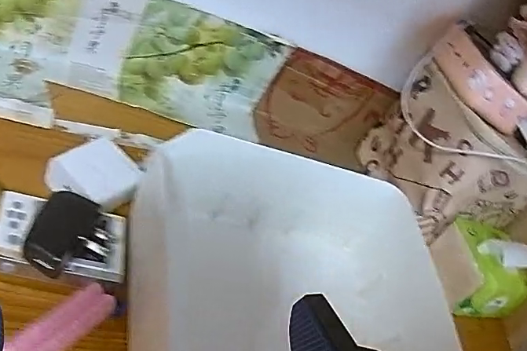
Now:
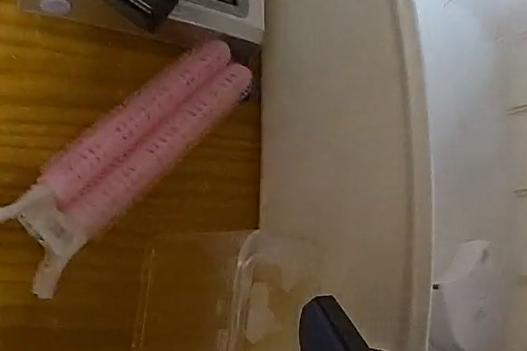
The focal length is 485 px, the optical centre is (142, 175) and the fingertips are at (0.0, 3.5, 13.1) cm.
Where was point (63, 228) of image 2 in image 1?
out of view
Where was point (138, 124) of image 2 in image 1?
[49, 325]
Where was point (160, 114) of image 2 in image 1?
[61, 320]
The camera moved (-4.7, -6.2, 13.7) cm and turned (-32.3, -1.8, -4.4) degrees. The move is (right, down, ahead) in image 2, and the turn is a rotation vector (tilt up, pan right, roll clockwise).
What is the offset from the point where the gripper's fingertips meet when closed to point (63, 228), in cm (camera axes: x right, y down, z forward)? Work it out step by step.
Same point in image 1: out of view, so can't triangulate
Depth ≈ 13.8 cm
Right of the camera = (x − centre x) × depth ÷ focal length = (63 − 142) × 13.8 ÷ 485 = -2.2 cm
Down from the camera = (y − centre y) × depth ÷ focal length = (228 − 175) × 13.8 ÷ 485 = 1.5 cm
From the fingertips = (right, down, depth) − fingertips = (-2.2, 1.5, 13.8) − (0.0, 3.5, 13.1) = (-2.2, -2.0, 0.7) cm
Is that point where the fingertips would close? maybe
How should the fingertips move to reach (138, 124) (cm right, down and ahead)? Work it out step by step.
Same point in image 1: (49, 325)
Lens distortion: too large to triangulate
Depth ≈ 15.0 cm
Right of the camera = (x − centre x) × depth ÷ focal length = (138 − 142) × 15.0 ÷ 485 = -0.1 cm
Down from the camera = (y − centre y) × depth ÷ focal length = (124 − 175) × 15.0 ÷ 485 = -1.6 cm
From the fingertips = (right, down, depth) − fingertips = (-0.1, -1.6, 15.0) − (0.0, 3.5, 13.1) = (-0.1, -5.1, 1.9) cm
Is that point where the fingertips would close? no
